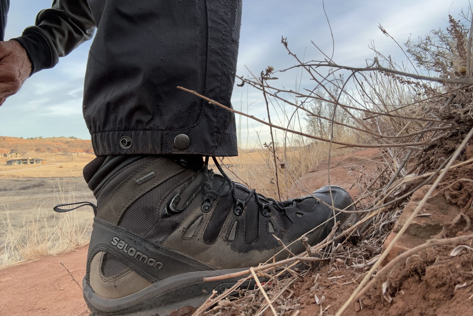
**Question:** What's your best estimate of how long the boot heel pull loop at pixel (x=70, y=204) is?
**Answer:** around 5.1 centimeters

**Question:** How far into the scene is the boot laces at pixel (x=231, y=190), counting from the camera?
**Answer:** Looks like 44.8 centimeters.

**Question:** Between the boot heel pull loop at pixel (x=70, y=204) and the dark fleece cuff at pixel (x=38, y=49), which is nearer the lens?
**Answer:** The closer one is the boot heel pull loop.

